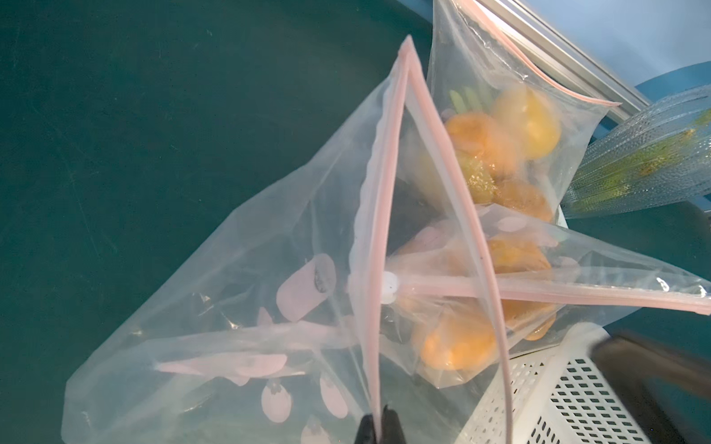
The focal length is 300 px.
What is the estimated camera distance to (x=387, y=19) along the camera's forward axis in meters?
0.362

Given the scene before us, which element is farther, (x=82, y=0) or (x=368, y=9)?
(x=368, y=9)

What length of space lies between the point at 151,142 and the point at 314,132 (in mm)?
133

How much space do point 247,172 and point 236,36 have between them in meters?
0.124

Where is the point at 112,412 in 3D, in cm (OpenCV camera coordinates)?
(-16.6, 12.3, 21.3)

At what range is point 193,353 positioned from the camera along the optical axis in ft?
0.768

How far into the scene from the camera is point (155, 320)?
232 mm

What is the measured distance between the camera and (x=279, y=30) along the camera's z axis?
1.031ft

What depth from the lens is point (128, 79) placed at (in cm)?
26.3

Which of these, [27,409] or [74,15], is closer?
[27,409]

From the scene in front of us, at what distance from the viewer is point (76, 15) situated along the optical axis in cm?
26.2

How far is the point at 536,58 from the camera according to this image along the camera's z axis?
1.147ft

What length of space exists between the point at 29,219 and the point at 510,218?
0.354m

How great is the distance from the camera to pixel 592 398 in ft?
0.811

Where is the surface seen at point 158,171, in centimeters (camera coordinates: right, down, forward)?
(-15.5, -3.6, 25.5)

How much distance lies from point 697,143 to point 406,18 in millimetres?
317

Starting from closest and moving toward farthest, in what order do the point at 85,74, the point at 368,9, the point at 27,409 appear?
the point at 27,409 < the point at 85,74 < the point at 368,9

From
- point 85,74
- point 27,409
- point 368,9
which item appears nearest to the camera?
point 27,409

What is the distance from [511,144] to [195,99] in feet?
0.961

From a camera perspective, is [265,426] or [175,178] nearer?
[265,426]

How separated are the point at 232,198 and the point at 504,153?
25.5 cm

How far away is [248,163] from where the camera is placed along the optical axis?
0.910 feet

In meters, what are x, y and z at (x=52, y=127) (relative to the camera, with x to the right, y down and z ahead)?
(-0.218, -0.064, 0.241)
